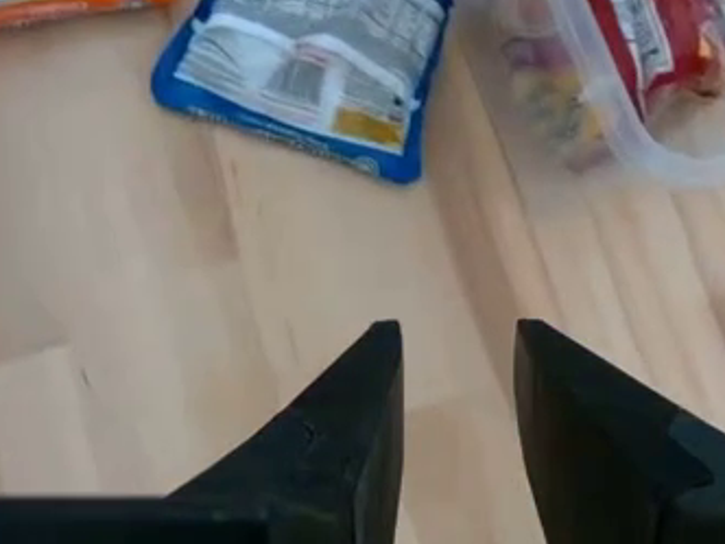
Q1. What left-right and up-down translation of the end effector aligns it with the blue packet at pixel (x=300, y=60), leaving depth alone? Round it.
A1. Left: 6 centimetres and up: 1 centimetre

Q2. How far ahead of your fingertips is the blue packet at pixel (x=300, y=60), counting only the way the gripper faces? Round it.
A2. 28 centimetres

